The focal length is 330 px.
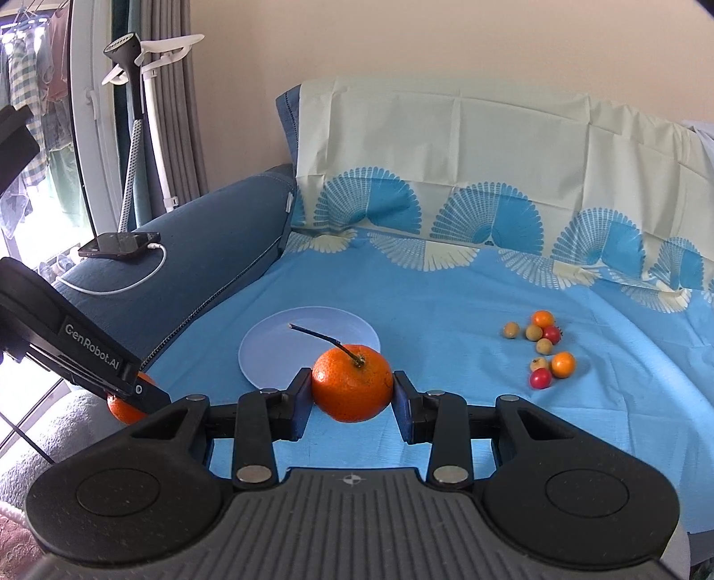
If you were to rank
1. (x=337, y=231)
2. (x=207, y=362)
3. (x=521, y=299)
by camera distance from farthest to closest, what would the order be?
(x=337, y=231), (x=521, y=299), (x=207, y=362)

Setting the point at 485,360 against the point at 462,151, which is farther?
the point at 462,151

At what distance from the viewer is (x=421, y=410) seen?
0.096 meters

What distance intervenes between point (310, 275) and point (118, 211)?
34.05 inches

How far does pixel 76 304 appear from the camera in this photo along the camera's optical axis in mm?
319

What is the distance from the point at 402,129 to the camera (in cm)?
68.2

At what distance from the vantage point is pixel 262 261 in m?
0.695

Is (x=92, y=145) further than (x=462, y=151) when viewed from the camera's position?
Yes

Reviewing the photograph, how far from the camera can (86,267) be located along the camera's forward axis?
0.375 meters

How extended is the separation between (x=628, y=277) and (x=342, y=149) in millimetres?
753

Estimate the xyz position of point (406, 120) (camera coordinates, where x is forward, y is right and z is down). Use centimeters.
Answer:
(67.3, 11.9, -40.6)

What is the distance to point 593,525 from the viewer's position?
35mm

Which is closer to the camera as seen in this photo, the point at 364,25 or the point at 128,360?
the point at 128,360

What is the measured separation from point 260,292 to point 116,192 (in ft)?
2.720

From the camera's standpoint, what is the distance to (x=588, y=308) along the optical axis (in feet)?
1.724

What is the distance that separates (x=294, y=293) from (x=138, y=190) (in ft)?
2.143

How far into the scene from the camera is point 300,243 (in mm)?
768

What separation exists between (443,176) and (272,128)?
57.7 centimetres

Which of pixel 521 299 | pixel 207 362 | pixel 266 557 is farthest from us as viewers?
pixel 521 299

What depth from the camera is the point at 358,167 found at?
0.733 meters

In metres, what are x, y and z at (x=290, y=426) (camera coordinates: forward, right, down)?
(0.094, -0.019, 0.038)

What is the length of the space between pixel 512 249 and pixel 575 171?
0.249 m

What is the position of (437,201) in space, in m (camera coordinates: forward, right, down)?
(0.716, 0.189, -0.222)
